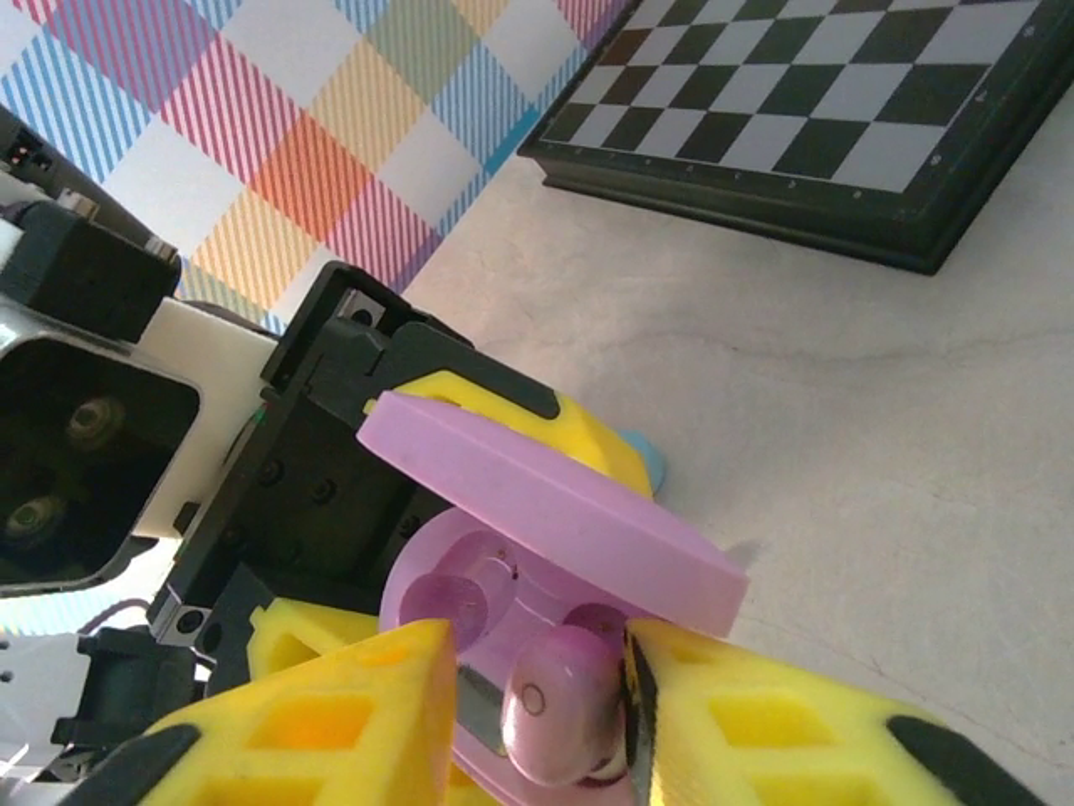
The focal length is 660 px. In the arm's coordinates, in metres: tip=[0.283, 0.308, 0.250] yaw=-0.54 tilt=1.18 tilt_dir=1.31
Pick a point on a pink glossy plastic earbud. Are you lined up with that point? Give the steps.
Pink glossy plastic earbud: pixel (564, 717)
Where the gripper would land if lowered vertically: (539, 654)
Offset right in the picture ~ 0.006 m
Offset up in the picture ~ -0.009 m
Picture right, in the arm's axes = (cos(yaw), sin(yaw)) = (cos(-0.54), sin(-0.54)) = (0.858, -0.514)
Picture up, in the arm's axes = (-sin(yaw), cos(yaw)) = (0.514, 0.858)
Move = offset right * picture right + offset up * picture up = 0.006 * (0.858, -0.514) + (-0.009) * (0.514, 0.858) = (0.001, -0.011) m
Target = tip + move = (0.283, 0.308) + (0.001, -0.011) = (0.284, 0.297) m
Length of the move = sqrt(0.001**2 + (-0.011)**2) = 0.011 m
Lined up (within 0.02 m)? 0.011 < 0.02, so yes
